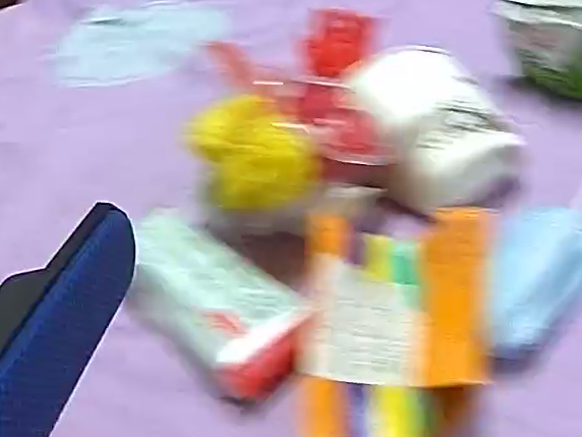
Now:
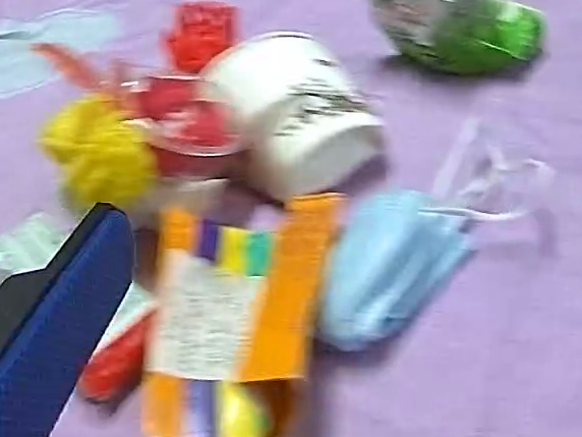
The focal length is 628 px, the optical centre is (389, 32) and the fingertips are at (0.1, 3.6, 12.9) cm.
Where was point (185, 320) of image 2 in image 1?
[337, 324]
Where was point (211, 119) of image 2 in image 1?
[356, 127]
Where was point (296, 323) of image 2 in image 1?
[462, 331]
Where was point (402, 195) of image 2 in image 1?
[553, 213]
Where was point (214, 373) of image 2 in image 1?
[367, 376]
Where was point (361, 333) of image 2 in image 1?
[517, 343]
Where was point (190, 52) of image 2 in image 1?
[328, 58]
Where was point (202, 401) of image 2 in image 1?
[357, 404]
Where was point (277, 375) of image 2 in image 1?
[453, 380]
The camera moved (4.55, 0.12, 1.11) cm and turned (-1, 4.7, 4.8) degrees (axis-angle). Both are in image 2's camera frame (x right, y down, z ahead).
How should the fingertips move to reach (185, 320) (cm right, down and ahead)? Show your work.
Same point in image 1: (337, 324)
Lens distortion: too large to triangulate
Depth ≈ 18.3 cm
Right of the camera ≈ -6.7 cm
Down from the camera ≈ 9.4 cm
Offset = (right, down, depth) - fingertips = (-6.7, 9.4, 18.3) - (0.1, 3.6, 12.9) = (-6.8, 5.8, 5.4) cm
Would closing now pinch that exact spot? no
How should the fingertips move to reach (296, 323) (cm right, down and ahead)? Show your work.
Same point in image 1: (462, 331)
Lens distortion: too large to triangulate
Depth ≈ 17.7 cm
Right of the camera ≈ -2.8 cm
Down from the camera ≈ 8.9 cm
Offset = (right, down, depth) - fingertips = (-2.8, 8.9, 17.7) - (0.1, 3.6, 12.9) = (-2.9, 5.3, 4.8) cm
Would closing now pinch that exact spot? no
